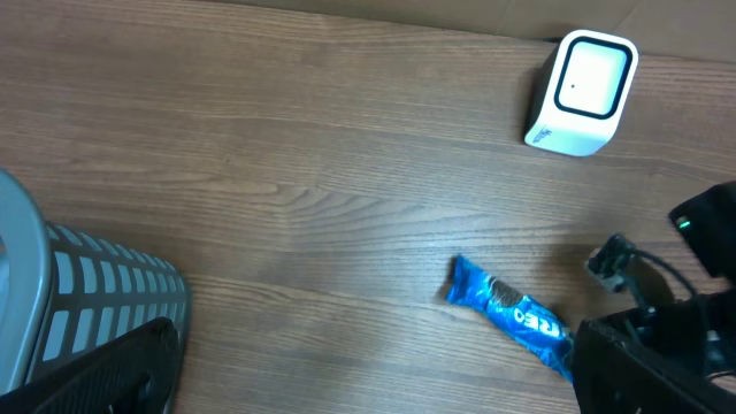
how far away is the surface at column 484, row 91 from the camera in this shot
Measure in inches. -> approximately 19.6 in
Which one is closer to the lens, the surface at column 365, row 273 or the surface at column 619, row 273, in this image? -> the surface at column 619, row 273
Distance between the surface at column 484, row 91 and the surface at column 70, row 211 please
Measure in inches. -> approximately 21.9 in
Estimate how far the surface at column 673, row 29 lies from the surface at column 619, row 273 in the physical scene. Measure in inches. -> approximately 13.3 in
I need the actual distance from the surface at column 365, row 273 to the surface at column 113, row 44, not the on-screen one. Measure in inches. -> approximately 18.4 in
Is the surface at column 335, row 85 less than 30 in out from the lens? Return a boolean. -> true
